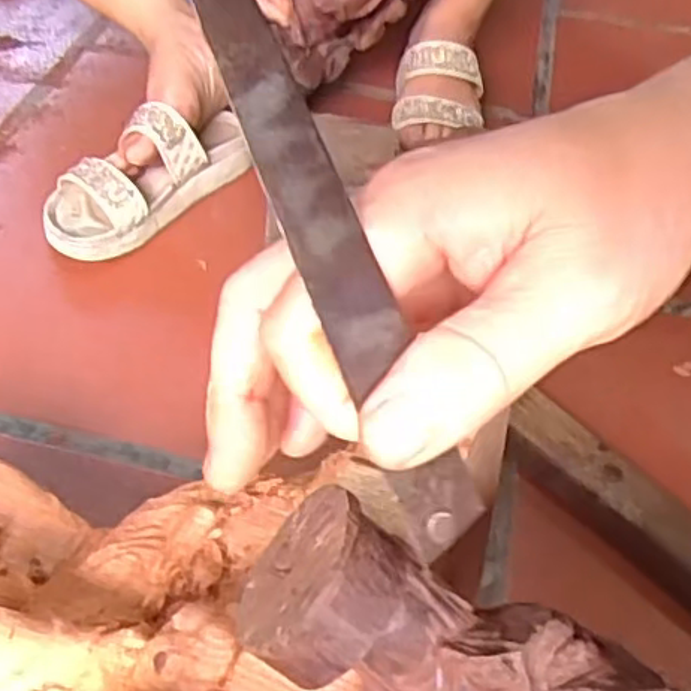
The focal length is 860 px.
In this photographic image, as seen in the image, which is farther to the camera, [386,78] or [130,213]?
[386,78]

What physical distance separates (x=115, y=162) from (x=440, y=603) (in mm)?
573

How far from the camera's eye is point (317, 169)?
0.605 ft

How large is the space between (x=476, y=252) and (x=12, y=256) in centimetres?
58.8

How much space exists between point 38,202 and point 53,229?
0.218 feet

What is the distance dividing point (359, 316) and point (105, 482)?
42.8 centimetres

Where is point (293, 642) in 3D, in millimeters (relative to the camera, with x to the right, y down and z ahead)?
(-13, 72, 208)

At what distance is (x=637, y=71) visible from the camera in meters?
1.105

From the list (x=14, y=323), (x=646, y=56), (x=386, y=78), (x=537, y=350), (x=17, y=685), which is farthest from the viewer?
(x=646, y=56)

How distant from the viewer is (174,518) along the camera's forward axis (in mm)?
380

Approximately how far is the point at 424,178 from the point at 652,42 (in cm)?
105.2

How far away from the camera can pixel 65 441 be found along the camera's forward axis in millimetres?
582

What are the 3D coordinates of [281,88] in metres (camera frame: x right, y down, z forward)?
(-0.013, -0.054, 0.179)

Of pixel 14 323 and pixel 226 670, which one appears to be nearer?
pixel 226 670

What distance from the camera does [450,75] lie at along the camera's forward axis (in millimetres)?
820

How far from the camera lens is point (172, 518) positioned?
14.96 inches

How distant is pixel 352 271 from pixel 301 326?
1.7cm

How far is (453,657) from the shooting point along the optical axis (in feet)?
0.719

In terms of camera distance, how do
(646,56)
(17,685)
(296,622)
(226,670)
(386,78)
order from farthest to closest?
(646,56), (386,78), (17,685), (226,670), (296,622)

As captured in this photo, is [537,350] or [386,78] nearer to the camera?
[537,350]

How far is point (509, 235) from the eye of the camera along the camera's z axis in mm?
192

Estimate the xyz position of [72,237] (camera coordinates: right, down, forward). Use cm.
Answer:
(-22.0, -8.7, 67.8)

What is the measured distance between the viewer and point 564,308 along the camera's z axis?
0.605ft
